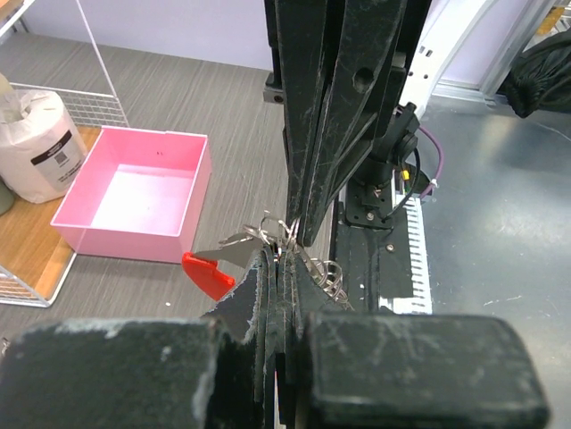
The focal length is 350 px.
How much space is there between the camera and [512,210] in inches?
21.65

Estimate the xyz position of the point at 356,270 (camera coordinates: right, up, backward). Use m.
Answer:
(0.094, -0.072, -0.470)

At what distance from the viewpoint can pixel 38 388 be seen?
3.0cm

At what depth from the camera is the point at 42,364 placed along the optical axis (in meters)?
0.032

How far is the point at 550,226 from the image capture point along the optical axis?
1.764 ft

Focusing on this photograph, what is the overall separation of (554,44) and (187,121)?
67.1 centimetres

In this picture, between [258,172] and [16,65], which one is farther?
[16,65]

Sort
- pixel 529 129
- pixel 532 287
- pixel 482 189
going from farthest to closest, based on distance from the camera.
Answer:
pixel 529 129
pixel 482 189
pixel 532 287

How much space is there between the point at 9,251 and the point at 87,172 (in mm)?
137

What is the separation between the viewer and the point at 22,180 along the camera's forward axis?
1.435 ft

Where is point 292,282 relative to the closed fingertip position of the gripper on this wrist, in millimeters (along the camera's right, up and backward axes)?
(5, -2, 44)

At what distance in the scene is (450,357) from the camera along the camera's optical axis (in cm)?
3.2

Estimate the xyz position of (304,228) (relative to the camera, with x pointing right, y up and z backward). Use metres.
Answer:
(0.009, -0.006, -0.167)

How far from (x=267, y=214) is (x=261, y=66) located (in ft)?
1.291

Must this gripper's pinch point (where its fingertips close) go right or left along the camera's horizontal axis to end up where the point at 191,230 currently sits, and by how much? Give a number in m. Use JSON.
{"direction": "left", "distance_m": 0.122}

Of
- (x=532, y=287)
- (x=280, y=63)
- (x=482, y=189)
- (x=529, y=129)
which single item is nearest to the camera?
(x=280, y=63)

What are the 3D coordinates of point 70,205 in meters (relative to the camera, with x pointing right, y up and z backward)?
(-0.264, 0.014, -0.424)

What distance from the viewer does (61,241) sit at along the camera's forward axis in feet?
1.480

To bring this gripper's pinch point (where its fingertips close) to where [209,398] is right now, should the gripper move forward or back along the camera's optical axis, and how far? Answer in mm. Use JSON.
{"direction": "back", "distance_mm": 115}

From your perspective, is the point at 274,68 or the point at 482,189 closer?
the point at 274,68

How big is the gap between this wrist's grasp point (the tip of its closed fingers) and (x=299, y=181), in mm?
37

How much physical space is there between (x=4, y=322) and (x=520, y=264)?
667 mm

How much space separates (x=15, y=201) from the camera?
477 mm

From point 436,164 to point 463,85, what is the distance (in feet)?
0.859

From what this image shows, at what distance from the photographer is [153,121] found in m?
0.609

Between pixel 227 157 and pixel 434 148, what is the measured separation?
0.364 meters

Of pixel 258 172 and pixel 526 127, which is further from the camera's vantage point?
pixel 526 127
